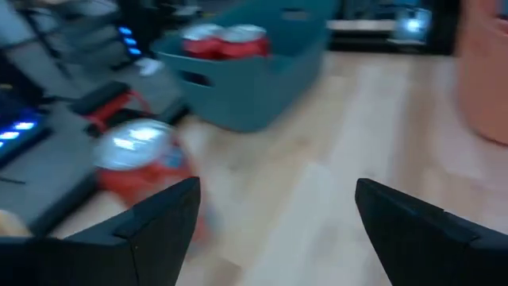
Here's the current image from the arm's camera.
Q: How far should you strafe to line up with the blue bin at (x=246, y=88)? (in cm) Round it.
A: left by 2
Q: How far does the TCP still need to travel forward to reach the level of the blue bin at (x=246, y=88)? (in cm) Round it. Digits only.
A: 23
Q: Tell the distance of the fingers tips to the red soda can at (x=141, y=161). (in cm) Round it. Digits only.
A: 11
